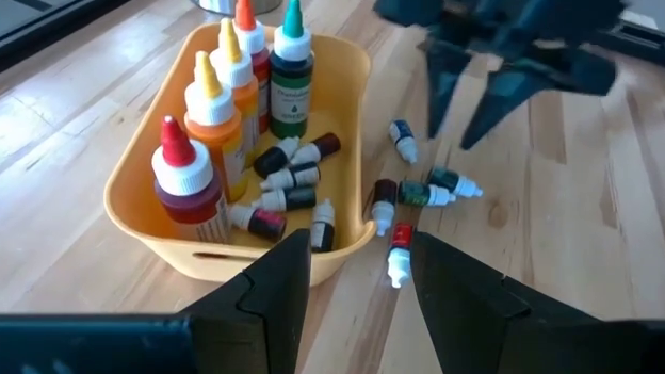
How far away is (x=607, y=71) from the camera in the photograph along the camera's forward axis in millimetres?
258

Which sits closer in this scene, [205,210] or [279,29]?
[205,210]

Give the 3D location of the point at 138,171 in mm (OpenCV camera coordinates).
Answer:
(-108, -9, 192)

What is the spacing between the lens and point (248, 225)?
0.824 ft

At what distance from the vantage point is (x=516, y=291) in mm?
68

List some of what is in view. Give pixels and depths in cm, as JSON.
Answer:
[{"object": "orange tray", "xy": [345, 90], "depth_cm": 31.5}]

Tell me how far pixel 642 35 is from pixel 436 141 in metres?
0.466

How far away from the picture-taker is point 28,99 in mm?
313

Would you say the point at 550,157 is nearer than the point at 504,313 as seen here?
No

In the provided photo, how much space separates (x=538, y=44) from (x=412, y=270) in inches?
9.88

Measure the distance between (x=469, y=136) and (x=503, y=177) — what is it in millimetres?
72

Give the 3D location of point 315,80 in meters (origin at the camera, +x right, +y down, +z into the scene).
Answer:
(-0.015, -0.098, 0.319)

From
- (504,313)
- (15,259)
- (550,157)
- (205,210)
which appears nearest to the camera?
(504,313)

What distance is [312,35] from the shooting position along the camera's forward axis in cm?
29.2

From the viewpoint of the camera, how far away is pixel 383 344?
226 millimetres

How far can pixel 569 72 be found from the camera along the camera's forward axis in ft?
0.846

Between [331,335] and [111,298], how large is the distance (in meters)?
0.145

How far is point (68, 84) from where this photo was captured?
1.086 ft
